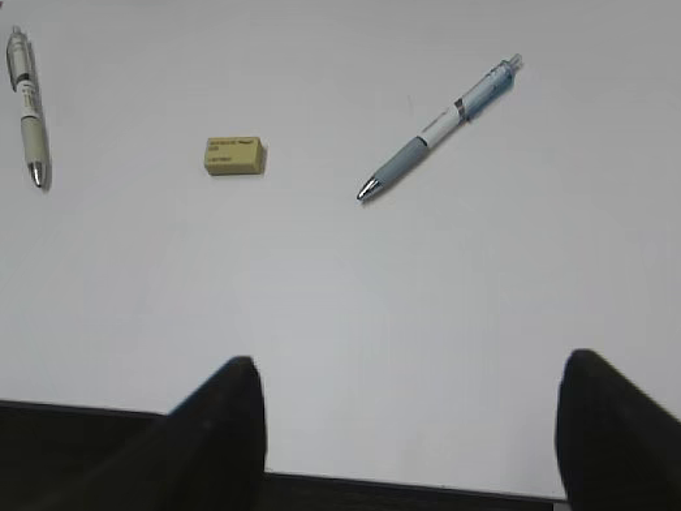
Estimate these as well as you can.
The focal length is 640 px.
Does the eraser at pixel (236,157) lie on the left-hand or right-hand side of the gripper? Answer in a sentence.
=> To bring the tool in line with the eraser at pixel (236,157), nudge it left.
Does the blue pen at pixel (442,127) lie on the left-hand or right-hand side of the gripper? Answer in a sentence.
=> To bring the tool in line with the blue pen at pixel (442,127), nudge it right.
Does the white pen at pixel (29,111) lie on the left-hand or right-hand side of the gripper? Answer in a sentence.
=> To bring the tool in line with the white pen at pixel (29,111), nudge it left.
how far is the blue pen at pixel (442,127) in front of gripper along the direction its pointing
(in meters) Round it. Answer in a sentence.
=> The approach-axis offset between the TCP and the blue pen at pixel (442,127) is 0.29 meters.
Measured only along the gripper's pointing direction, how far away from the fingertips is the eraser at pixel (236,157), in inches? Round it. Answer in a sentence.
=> Along the tool axis, the eraser at pixel (236,157) sits beyond the tool tip by 11 inches.
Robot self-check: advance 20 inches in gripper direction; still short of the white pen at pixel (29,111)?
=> No.
